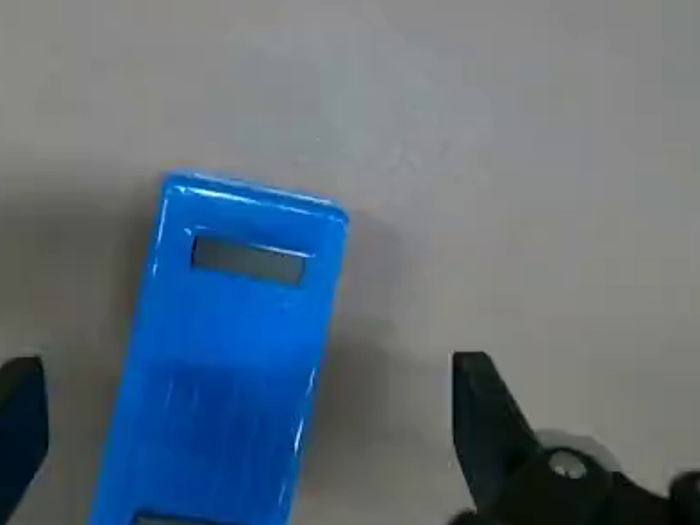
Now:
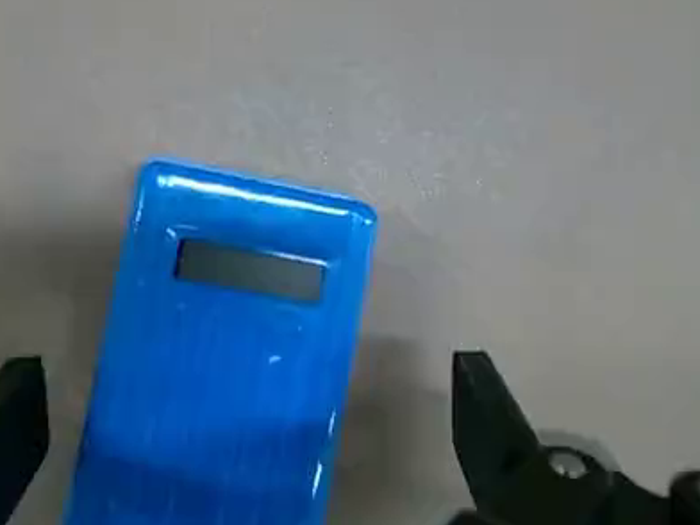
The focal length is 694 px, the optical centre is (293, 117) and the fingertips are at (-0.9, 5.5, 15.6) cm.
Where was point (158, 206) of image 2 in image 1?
[177, 211]
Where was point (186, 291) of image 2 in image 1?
[199, 277]
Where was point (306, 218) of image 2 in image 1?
[293, 219]
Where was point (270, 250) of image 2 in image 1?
[265, 246]
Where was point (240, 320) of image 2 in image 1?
[241, 300]
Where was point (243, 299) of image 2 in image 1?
[242, 282]
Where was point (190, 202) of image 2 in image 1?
[204, 207]
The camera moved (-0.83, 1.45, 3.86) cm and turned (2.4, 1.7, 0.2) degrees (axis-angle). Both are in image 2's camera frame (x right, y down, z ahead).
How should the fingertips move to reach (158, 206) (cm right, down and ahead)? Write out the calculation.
Same point in image 1: (177, 211)
Lens distortion: small
Without the rotation = (177, 211) rotated by (-2.4, -1.7, -0.2) degrees = (155, 242)
Parallax in y = 242 − 206 = 36 px
Pixels from centre = 242 − 117 = 125 px
Depth = (focal length × move down − pixels from centre × move ahead) ÷ parallax = (694 × 1.45 − 125 × 3.86) ÷ 36 = (1006.3 − 482.5) ÷ 36 = 523.8 ÷ 36 = 14.5 cm
Right of the camera = (x − centre x) × depth ÷ focal length = (158 − 293) × 14.5 ÷ 694 = -2.8 cm
Down from the camera = (y − centre y) × depth ÷ focal length = (206 − 117) × 14.5 ÷ 694 = 1.9 cm
Offset = (right, down, depth) − fingertips = (-2.8, 1.9, 14.5) − (-0.9, 5.5, 15.6) = (-1.9, -3.6, -1.1) cm
If I closed now, would that point be between the fingertips? no
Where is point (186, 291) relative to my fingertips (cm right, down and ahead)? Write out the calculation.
Same point in image 1: (199, 277)
Lens distortion: small
Without the rotation = (199, 277) rotated by (-2.4, -1.7, -0.2) degrees = (177, 309)
Parallax in y = 309 − 291 = 18 px
Pixels from centre = 309 − 117 = 192 px
Depth = (focal length × move down − pixels from centre × move ahead) ÷ parallax = (694 × 1.45 − 192 × 3.86) ÷ 18 = (1006.3 − 741.12) ÷ 18 = 265.18 ÷ 18 = 14.7 cm
Right of the camera = (x − centre x) × depth ÷ focal length = (186 − 293) × 14.7 ÷ 694 = -2.3 cm
Down from the camera = (y − centre y) × depth ÷ focal length = (291 − 117) × 14.7 ÷ 694 = 3.7 cm
Offset = (right, down, depth) − fingertips = (-2.3, 3.7, 14.7) − (-0.9, 5.5, 15.6) = (-1.4, -1.8, -0.9) cm
If I closed now, would that point be between the fingertips? maybe
